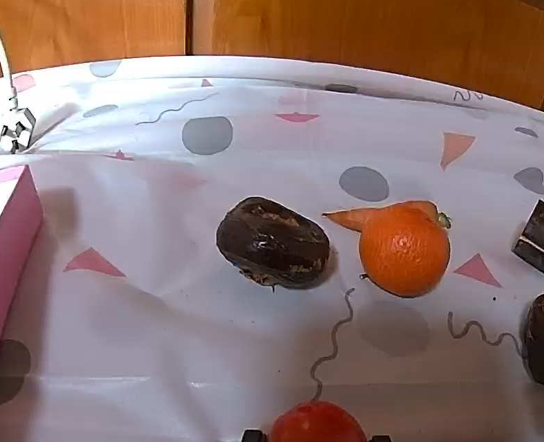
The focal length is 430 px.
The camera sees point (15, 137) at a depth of 28 centimeters.
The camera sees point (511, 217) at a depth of 24 centimeters.
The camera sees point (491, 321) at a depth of 17 centimeters.
